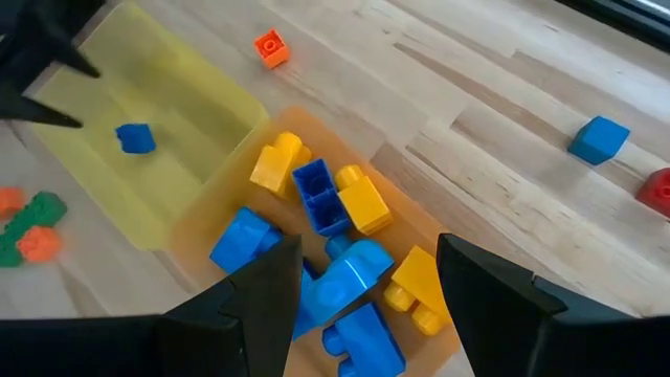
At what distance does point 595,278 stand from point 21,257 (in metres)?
0.644

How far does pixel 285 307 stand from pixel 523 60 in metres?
0.385

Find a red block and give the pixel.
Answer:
[656, 189]

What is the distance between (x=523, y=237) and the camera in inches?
12.78

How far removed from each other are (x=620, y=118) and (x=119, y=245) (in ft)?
1.849

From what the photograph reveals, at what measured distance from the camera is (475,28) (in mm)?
380

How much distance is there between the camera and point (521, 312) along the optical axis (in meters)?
0.064

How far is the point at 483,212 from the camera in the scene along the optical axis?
1.104ft

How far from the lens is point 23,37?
301 millimetres

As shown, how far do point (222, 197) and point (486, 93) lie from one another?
298 millimetres

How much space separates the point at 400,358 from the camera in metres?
0.294

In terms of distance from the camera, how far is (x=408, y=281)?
30.3 cm

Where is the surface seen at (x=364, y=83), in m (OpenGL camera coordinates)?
(0.026, 0.122, -0.392)

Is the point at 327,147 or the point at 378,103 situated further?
the point at 378,103

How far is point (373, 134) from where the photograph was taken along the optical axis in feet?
1.234

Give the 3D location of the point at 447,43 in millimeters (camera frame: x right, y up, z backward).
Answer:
(119, 165, -382)

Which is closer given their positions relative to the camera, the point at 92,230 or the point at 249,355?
the point at 249,355

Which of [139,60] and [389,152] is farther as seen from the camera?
[139,60]
